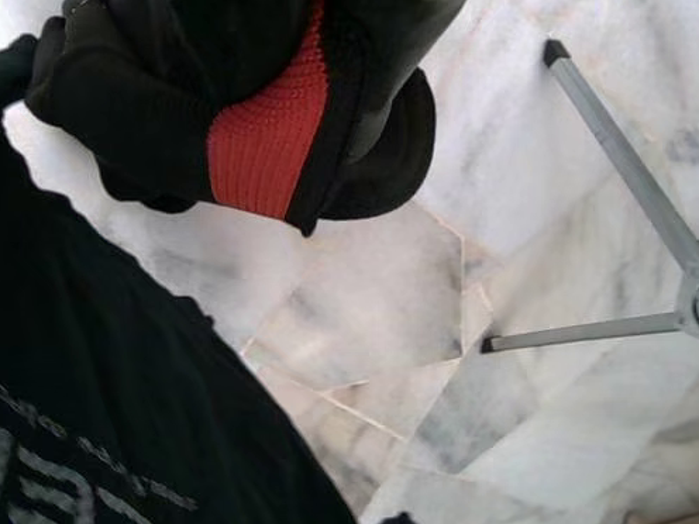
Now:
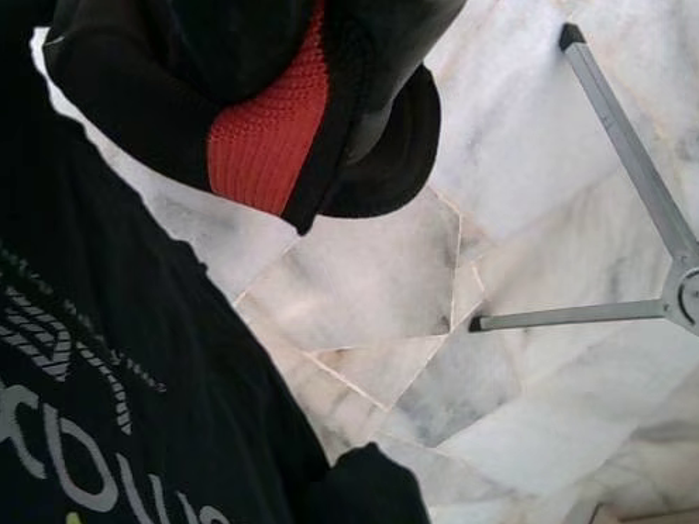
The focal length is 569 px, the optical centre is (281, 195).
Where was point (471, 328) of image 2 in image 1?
[483, 350]
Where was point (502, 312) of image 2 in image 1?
[513, 330]
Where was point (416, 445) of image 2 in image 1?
[440, 474]
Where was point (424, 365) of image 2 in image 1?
[440, 391]
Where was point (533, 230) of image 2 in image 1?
[535, 245]
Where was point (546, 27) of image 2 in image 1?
[528, 45]
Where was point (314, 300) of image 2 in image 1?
[324, 338]
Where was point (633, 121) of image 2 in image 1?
[622, 128]
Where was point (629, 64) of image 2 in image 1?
[612, 72]
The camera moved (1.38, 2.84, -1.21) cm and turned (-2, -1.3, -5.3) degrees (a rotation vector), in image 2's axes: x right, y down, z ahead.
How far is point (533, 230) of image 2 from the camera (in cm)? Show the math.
In image 1: (535, 245)
Lens distortion: small
Without the rotation = (535, 245) rotated by (2, 1.3, 5.3) degrees = (545, 249)
Disparity in y = 249 - 230 = 19 px
Pixels from centre = 249 - 195 = 54 px
Depth = (focal length * move down - pixels from centre * move ahead) / disparity = (569 * 2.84 - 54 * (-1.21)) / 19 = (1615.96 - (-65.34)) / 19 = 1681.3 / 19 = 88.5 cm
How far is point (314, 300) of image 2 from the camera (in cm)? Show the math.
In image 1: (324, 338)
Lens distortion: small
Without the rotation = (324, 338) rotated by (2, 1.3, 5.3) degrees = (324, 321)
Disparity in y = 321 - 300 = 21 px
Pixels from centre = 321 - 195 = 126 px
Depth = (focal length * move down - pixels from centre * move ahead) / disparity = (569 * 2.84 - 126 * (-1.21)) / 21 = (1615.96 - (-152.46)) / 21 = 1768.42 / 21 = 84.2 cm
